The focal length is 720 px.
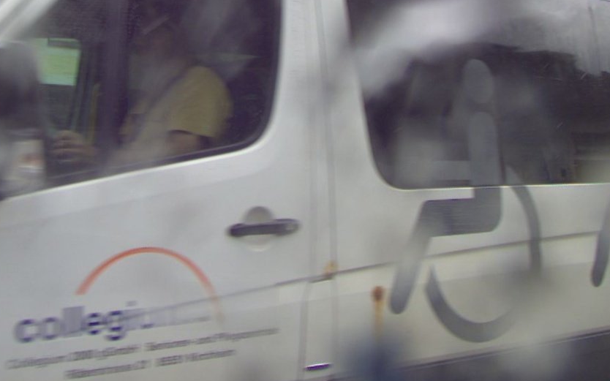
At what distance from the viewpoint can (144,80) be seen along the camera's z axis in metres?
2.08

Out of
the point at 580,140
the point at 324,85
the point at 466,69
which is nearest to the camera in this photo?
the point at 324,85

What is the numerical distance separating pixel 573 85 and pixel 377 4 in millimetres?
963

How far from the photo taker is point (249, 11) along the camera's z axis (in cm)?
222

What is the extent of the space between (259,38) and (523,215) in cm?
126

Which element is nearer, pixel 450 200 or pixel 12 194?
pixel 12 194

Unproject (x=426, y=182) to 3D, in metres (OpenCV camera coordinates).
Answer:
(0.41, -0.03, 2.59)

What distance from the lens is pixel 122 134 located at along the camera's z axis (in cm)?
195

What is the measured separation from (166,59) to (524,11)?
1.44 meters

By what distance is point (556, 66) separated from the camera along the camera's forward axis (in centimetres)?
313

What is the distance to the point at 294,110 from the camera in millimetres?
2252

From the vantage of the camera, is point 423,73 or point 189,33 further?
point 423,73

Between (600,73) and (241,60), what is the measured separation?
205 centimetres

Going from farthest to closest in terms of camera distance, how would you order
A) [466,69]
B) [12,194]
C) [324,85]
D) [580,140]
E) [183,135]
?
1. [580,140]
2. [466,69]
3. [324,85]
4. [183,135]
5. [12,194]

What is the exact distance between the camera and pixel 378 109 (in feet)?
8.59

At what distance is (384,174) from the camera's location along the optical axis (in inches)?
96.9

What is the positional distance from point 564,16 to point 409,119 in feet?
4.02

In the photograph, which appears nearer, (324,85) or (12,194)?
(12,194)

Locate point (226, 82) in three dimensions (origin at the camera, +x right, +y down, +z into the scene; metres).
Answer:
(-0.23, -0.31, 2.11)

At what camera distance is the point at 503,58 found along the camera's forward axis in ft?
8.92

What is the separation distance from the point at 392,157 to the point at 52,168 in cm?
117

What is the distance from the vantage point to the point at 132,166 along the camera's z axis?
1.96 m

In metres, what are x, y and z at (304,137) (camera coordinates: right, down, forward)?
(0.00, -0.16, 2.20)
